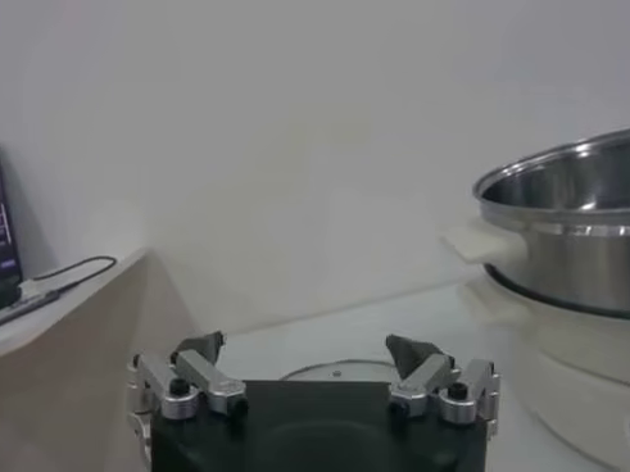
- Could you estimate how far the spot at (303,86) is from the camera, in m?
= 0.673
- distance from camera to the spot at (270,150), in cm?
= 69.7
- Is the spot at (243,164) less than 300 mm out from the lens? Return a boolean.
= False
